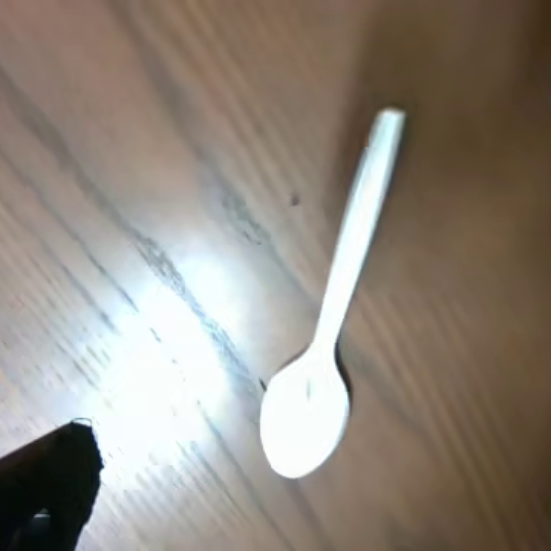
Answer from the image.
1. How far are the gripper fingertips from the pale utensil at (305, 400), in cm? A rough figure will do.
13
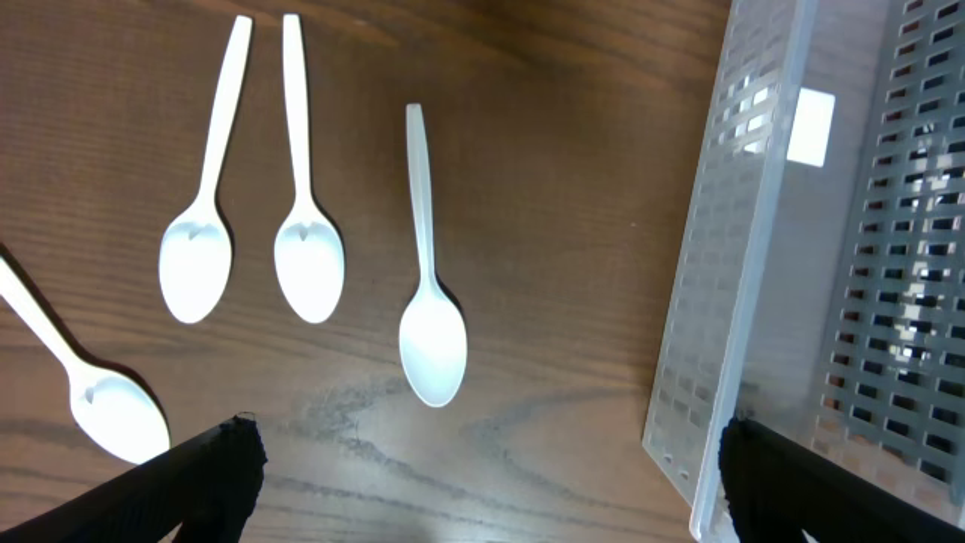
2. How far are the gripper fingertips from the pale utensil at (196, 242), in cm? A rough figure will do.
24
